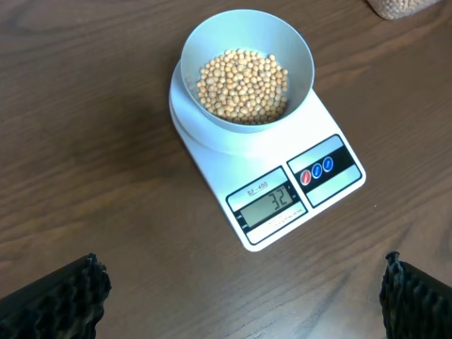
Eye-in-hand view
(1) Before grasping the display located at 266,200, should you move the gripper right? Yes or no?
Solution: yes
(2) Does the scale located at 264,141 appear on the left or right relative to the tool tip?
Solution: Right, judging by the image.
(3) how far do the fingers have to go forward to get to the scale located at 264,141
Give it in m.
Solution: 0.223 metres along the approach axis.
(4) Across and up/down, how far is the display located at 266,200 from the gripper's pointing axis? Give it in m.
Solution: It's 0.020 metres right and 0.091 metres down in the gripper's frame.
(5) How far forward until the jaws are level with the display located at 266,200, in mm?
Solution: 192 millimetres ahead.
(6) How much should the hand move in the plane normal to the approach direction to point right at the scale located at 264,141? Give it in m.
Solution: Aligning the claw with the scale located at 264,141 in the gripper frame takes 0.017 metres right and 0.040 metres down.
